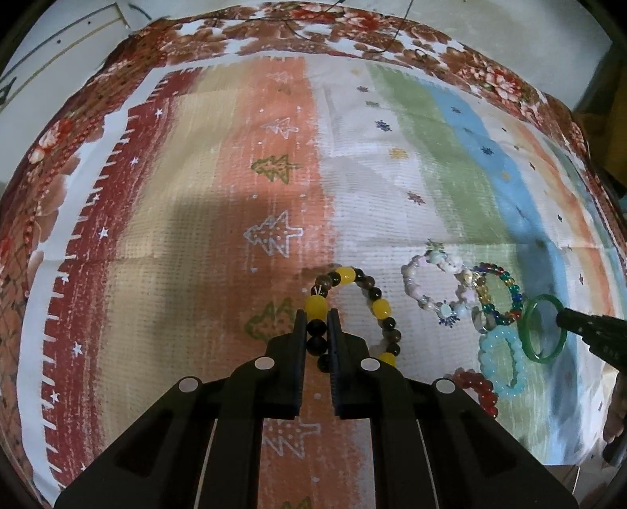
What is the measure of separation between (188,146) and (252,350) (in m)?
0.21

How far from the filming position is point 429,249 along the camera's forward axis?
7.60 inches

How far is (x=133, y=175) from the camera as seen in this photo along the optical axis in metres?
0.20

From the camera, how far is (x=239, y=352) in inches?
5.55

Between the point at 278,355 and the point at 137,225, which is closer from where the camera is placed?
the point at 278,355

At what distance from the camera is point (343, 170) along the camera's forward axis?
0.721 ft

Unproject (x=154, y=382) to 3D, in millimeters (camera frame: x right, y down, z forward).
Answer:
(-106, 84, 121)

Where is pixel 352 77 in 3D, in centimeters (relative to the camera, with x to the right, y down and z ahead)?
(6.4, -29.9, 32.9)

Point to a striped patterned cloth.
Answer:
[272,163]

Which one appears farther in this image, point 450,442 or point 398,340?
point 398,340

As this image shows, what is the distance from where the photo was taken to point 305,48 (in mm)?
378

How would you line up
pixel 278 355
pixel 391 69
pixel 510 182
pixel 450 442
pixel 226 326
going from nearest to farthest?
pixel 450 442
pixel 278 355
pixel 226 326
pixel 510 182
pixel 391 69

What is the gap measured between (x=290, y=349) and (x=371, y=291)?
0.10m

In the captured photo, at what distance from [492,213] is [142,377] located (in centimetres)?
37.0

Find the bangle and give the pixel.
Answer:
[530,337]

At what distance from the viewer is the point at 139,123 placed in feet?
0.76

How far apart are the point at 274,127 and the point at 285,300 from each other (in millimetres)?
187

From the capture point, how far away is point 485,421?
39 mm

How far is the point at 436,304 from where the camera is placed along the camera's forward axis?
171 mm
